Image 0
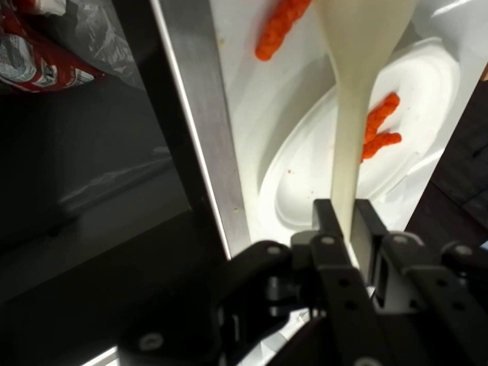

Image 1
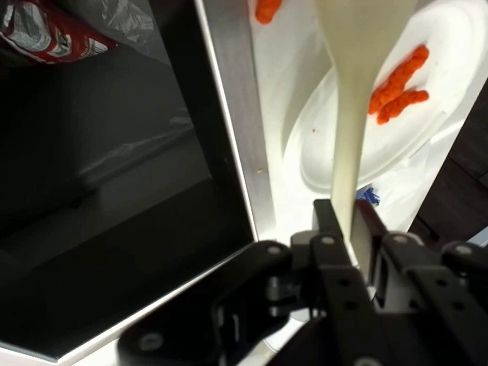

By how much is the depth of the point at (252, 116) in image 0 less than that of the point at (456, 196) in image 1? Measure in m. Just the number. 1.195
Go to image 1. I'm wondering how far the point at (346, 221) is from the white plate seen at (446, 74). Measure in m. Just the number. 0.141
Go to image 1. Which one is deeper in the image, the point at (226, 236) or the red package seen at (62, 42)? red package seen at (62, 42)
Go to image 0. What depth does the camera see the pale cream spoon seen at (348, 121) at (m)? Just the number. 0.151
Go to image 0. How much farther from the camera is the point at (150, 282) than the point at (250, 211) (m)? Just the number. 0.058
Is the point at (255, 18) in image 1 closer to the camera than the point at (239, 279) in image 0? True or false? false
